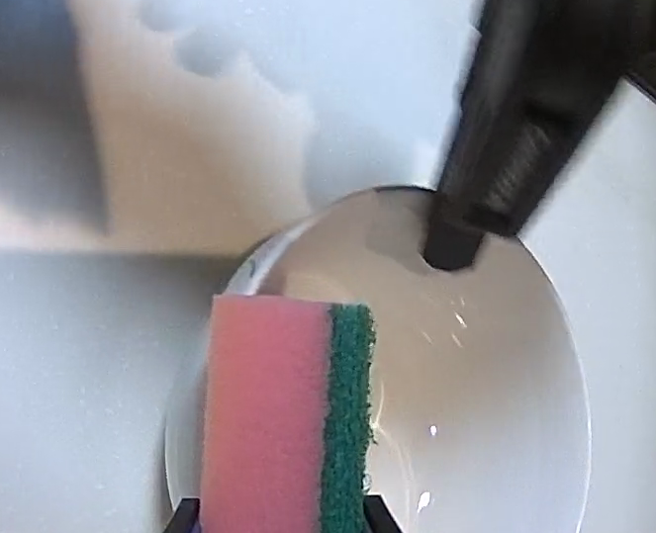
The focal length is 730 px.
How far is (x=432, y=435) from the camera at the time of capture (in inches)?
11.04

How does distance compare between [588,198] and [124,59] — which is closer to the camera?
[124,59]

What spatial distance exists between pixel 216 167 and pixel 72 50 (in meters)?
0.067

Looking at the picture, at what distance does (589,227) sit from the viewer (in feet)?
1.330

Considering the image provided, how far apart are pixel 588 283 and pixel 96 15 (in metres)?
0.288

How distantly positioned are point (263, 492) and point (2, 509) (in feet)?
0.408

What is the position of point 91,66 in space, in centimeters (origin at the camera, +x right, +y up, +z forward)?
(-8.0, 7.0, 24.2)

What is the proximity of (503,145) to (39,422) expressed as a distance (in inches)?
6.26

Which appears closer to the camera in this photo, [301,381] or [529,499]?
[301,381]

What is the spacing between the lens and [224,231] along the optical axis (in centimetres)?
26.4

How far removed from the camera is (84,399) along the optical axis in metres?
0.223

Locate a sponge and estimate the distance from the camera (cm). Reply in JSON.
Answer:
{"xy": [287, 461], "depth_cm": 12.1}

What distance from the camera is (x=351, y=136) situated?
30.9cm

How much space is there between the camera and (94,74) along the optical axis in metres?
0.243

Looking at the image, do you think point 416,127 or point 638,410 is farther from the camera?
point 638,410

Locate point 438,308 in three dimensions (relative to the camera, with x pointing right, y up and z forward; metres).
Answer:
(0.040, -0.014, 0.264)

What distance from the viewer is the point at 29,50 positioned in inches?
9.01

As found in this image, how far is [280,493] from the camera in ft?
0.392
